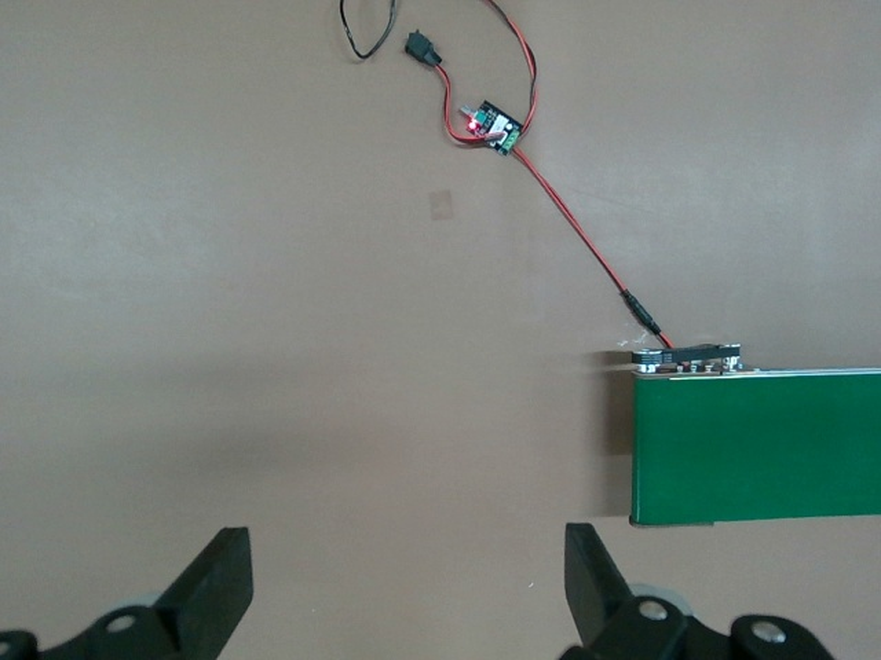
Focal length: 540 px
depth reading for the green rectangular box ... 527 millimetres
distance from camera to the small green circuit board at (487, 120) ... 541 millimetres
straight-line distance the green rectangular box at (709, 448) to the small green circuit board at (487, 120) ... 398 millimetres
